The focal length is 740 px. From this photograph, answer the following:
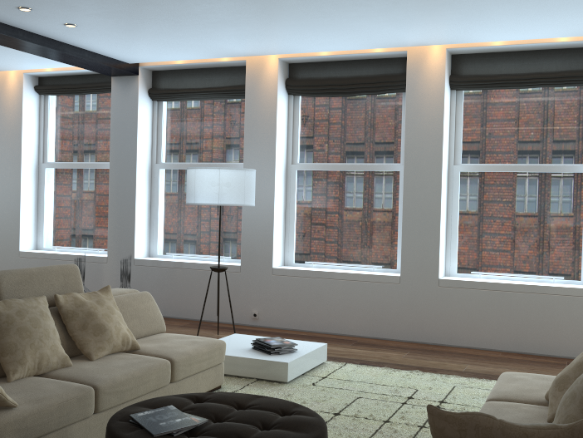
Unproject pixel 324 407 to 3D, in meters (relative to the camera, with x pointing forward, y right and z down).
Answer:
(5.00, 0.22, 1.28)

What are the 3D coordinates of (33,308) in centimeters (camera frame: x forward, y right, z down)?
(426, -150, 52)

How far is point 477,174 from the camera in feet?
25.2

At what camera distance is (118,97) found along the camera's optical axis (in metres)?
8.96

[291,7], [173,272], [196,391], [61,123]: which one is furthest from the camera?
[61,123]

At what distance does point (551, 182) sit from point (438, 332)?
1874mm

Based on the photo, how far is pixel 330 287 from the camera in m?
7.95

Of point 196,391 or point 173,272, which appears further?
point 173,272

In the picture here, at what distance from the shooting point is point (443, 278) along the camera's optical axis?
24.9 ft

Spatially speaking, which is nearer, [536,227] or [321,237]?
[536,227]

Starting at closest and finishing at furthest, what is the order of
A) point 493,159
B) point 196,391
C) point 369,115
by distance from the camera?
point 196,391 < point 493,159 < point 369,115

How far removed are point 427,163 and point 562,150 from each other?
4.37 ft

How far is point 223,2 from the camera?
590 centimetres

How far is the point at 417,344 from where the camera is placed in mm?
7529

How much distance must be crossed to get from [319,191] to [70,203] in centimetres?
350

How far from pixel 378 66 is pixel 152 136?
9.78ft

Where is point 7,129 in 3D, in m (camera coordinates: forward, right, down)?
(9.62, -3.74, -1.18)

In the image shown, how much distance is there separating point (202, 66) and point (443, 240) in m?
3.51

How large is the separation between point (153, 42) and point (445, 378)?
4.34 metres

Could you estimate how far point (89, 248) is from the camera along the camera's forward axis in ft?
31.1

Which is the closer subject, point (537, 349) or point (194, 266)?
point (537, 349)

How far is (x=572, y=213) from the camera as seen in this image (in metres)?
7.35

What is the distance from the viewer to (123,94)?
29.3 feet
